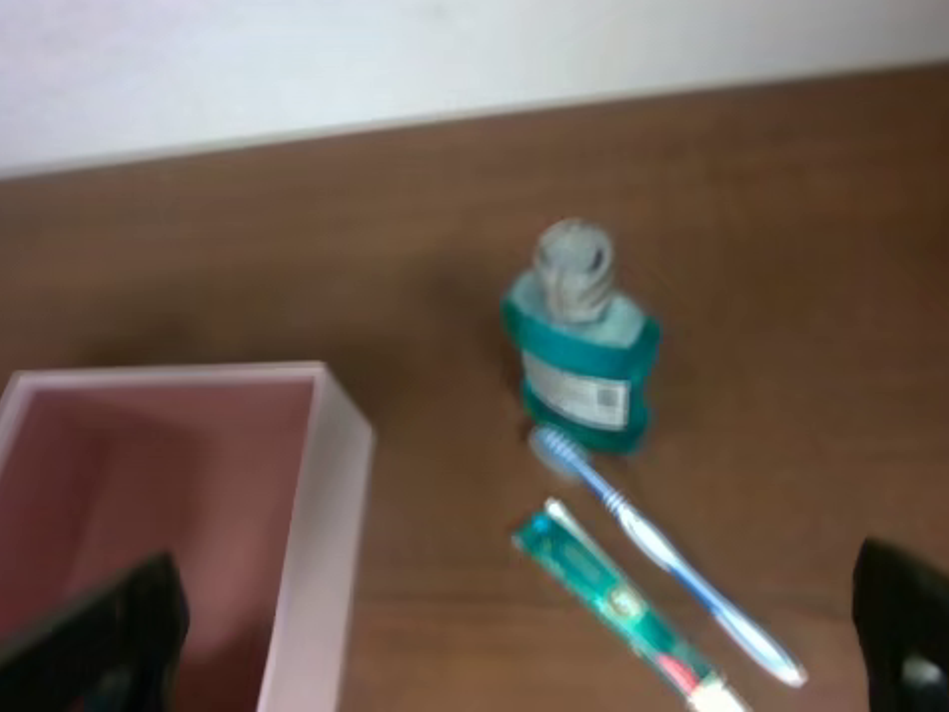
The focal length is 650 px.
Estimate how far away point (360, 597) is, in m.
0.382
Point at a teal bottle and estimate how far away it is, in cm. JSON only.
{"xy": [586, 335], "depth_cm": 29.3}
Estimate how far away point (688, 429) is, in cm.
40.4
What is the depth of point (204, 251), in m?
0.545
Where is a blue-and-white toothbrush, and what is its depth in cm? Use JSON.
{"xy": [560, 453], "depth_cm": 38.8}
